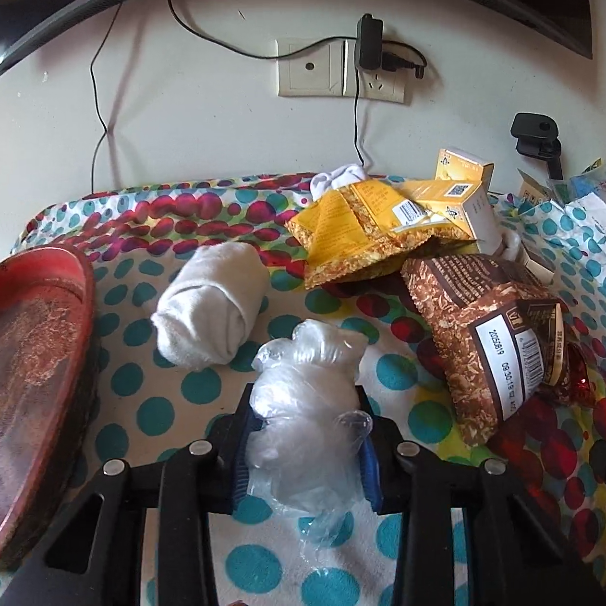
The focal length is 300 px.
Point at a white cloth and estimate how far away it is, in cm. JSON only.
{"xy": [206, 314], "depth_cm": 14.0}
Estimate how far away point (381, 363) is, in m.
0.164
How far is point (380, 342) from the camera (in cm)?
17.5
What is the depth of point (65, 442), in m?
0.098
